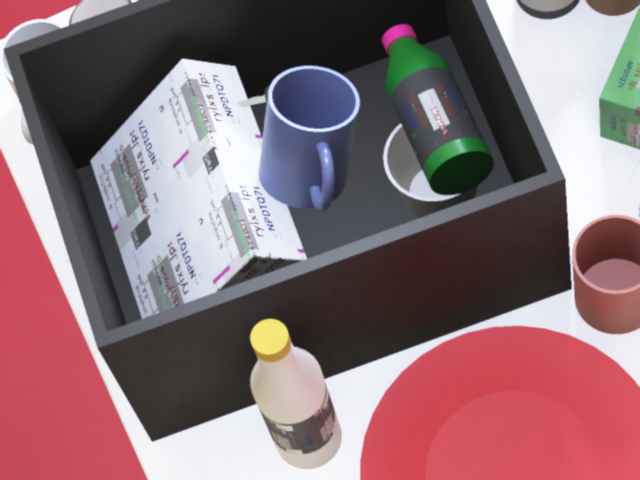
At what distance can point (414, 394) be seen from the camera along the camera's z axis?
74.49 inches

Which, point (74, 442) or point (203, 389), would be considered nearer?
point (203, 389)

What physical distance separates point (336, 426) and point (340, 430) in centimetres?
2.6

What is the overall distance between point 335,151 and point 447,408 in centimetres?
25.7

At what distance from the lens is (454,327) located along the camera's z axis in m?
1.919

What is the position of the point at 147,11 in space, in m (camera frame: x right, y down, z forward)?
(-0.149, -0.197, 1.858)

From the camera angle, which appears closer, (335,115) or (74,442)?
(335,115)

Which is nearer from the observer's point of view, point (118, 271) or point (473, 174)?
point (473, 174)

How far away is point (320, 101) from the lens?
73.18 inches

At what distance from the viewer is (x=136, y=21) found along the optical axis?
73.46 inches

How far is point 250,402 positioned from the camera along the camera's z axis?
1.915 meters

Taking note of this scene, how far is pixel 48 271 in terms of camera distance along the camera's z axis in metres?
2.706

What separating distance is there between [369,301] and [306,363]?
0.304 ft

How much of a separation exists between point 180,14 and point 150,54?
0.058 m

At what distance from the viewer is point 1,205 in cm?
275.5

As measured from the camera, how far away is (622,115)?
76.20 inches

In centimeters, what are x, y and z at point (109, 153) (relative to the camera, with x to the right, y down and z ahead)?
(-19.3, -7.9, 197.7)
